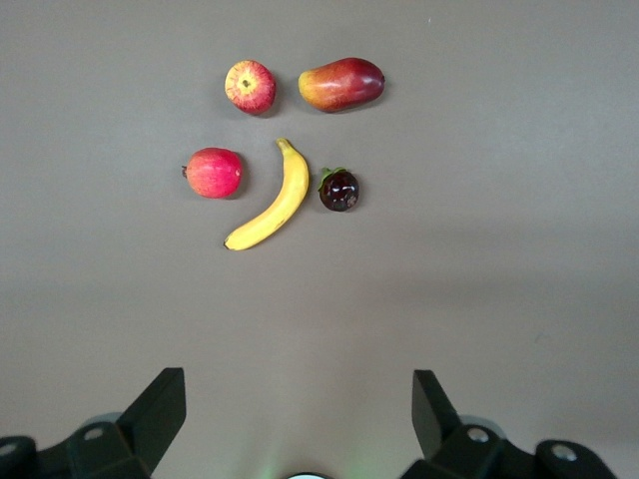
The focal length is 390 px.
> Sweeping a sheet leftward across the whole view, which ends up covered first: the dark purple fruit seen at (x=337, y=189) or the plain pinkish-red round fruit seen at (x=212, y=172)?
the dark purple fruit
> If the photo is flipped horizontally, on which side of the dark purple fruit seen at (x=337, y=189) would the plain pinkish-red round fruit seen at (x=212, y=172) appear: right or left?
right
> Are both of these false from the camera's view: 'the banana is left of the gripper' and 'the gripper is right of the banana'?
no
